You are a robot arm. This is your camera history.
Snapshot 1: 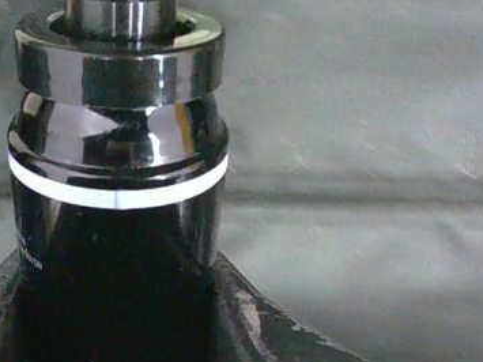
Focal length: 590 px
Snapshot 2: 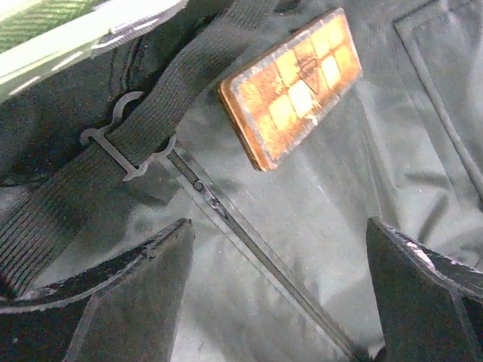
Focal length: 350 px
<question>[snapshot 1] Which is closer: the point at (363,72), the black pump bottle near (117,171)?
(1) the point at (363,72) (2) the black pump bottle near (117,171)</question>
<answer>2</answer>
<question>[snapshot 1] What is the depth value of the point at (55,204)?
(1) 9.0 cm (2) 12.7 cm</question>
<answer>1</answer>
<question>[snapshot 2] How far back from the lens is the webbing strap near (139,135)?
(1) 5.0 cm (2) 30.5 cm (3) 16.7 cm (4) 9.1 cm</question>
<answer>3</answer>
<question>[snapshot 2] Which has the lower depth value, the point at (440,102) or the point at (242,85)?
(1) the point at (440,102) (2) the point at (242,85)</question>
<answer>2</answer>
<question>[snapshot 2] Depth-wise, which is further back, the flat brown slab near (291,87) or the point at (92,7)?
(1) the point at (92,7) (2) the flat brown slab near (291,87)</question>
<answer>2</answer>
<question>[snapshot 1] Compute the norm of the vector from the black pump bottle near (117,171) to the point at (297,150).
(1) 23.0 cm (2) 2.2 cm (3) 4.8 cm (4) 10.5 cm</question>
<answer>4</answer>
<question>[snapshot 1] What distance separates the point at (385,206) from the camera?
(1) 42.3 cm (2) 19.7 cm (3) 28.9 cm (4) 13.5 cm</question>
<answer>2</answer>
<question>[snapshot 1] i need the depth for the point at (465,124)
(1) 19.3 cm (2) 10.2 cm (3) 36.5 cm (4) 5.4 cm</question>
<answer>1</answer>
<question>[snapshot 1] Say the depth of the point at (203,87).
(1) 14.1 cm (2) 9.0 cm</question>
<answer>2</answer>
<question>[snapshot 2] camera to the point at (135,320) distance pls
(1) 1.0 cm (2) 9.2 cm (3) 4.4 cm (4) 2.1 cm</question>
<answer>2</answer>
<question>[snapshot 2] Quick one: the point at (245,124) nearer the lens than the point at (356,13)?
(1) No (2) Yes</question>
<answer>2</answer>
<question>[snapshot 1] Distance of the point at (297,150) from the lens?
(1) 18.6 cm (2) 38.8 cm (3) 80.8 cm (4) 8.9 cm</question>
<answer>1</answer>
